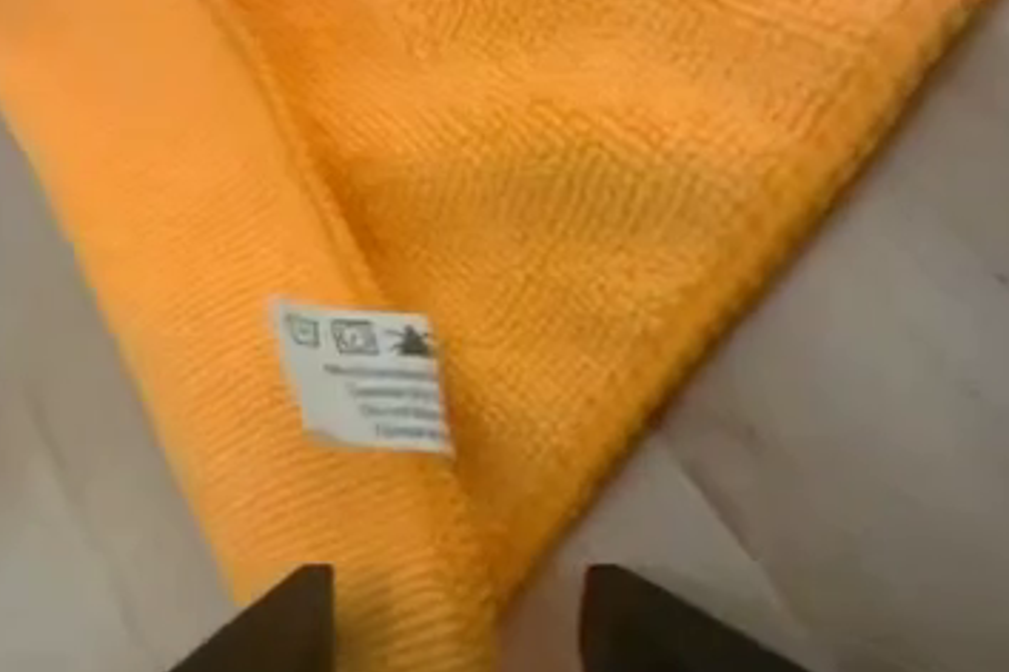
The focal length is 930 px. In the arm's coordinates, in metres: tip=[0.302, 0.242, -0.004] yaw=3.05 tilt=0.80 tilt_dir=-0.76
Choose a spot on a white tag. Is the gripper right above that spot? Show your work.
White tag: pixel (357, 360)
Spot straight below the gripper: (495, 597)
Error right in the picture ≈ -0.017 m
Error up in the picture ≈ 0.030 m
Picture right, in the arm's axes = (cos(yaw), sin(yaw)) = (cos(3.05), sin(3.05)) = (-0.996, 0.091)
Picture up, in the arm's axes = (-sin(yaw), cos(yaw)) = (-0.091, -0.996)
Move = error right × picture right + error up × picture up = -0.017 × (-0.996, 0.091) + 0.030 × (-0.091, -0.996) = (0.014, -0.031) m
Goal = tip + move = (0.302, 0.242) + (0.014, -0.031) = (0.316, 0.211) m
Length of the move = √(0.014² + (-0.031)²) = 0.034 m
Lined up (within 0.02 m)? 0.034 ≥ 0.02, so no
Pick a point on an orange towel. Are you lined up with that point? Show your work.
Orange towel: pixel (503, 126)
Spot straight below the gripper: (495, 597)
Error right in the picture ≈ 0.004 m
Error up in the picture ≈ 0.057 m
Picture right, in the arm's axes = (cos(yaw), sin(yaw)) = (cos(3.05), sin(3.05)) = (-0.996, 0.091)
Picture up, in the arm's axes = (-sin(yaw), cos(yaw)) = (-0.091, -0.996)
Move = error right × picture right + error up × picture up = 0.004 × (-0.996, 0.091) + 0.057 × (-0.091, -0.996) = (-0.009, -0.056) m
Goal = tip + move = (0.302, 0.242) + (-0.009, -0.056) = (0.293, 0.186) m
Length of the move = √((-0.009)² + (-0.056)²) = 0.057 m
Lined up (within 0.02 m)? 0.057 ≥ 0.02, so no
